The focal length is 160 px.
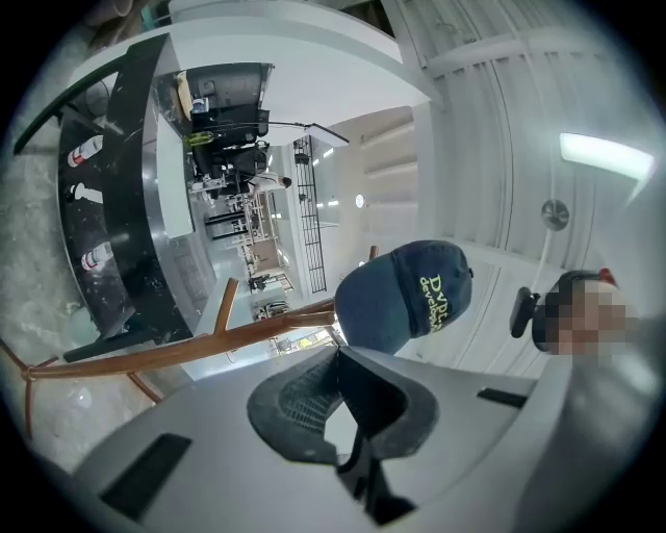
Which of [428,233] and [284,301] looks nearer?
[428,233]

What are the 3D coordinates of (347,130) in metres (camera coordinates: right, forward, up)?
(0.468, 5.137, 5.618)

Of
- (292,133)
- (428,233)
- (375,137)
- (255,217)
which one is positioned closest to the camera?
(428,233)

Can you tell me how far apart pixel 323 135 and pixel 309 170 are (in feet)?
17.71

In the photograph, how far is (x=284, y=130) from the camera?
111.58 inches

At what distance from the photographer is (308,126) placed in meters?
1.14

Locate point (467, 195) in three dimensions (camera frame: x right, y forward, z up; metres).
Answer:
(1.305, 1.191, 0.729)

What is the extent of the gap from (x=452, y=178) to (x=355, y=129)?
6179 millimetres

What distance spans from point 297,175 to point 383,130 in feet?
12.05

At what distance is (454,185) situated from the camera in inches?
50.41

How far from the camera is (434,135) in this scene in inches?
41.69

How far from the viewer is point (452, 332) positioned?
1647 mm

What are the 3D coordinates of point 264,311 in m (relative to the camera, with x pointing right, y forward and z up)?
(-2.785, 5.763, -1.698)

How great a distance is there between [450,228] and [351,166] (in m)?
5.75

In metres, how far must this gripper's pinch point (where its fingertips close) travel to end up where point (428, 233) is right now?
1.70

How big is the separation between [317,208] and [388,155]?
3.52m

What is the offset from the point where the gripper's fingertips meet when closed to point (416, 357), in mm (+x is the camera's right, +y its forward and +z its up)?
(1355, 2147, -1440)

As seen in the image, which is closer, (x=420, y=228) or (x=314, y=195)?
(x=420, y=228)

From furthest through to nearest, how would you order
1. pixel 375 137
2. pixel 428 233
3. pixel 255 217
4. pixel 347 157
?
pixel 255 217 → pixel 347 157 → pixel 375 137 → pixel 428 233

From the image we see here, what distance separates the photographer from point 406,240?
5.08 meters

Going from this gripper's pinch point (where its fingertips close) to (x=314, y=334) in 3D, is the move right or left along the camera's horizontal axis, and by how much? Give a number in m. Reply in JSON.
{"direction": "left", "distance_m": 0.809}

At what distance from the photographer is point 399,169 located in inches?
179.44

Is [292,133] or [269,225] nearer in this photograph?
[292,133]

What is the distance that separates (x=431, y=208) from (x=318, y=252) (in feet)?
18.66

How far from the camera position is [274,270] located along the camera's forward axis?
25.739ft

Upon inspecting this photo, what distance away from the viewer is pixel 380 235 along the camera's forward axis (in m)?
6.14

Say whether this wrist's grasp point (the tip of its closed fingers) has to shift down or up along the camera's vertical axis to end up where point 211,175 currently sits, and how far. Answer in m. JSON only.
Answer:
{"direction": "up", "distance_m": 1.083}
